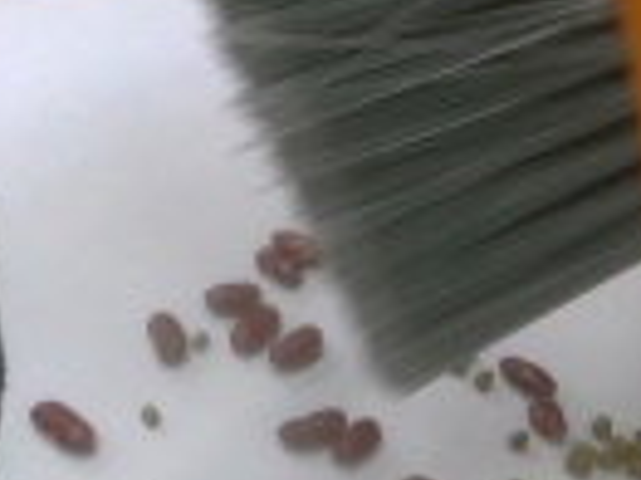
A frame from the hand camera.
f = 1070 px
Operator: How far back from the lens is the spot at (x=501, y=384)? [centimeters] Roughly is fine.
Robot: 26cm
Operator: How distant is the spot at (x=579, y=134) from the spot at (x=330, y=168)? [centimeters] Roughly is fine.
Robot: 4cm
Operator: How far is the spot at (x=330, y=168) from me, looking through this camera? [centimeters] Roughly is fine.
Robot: 15cm
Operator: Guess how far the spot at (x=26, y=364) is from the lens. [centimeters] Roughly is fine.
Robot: 25cm
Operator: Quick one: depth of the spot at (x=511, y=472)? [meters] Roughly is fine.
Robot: 0.24m
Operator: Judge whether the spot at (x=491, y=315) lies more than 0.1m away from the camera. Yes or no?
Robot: yes
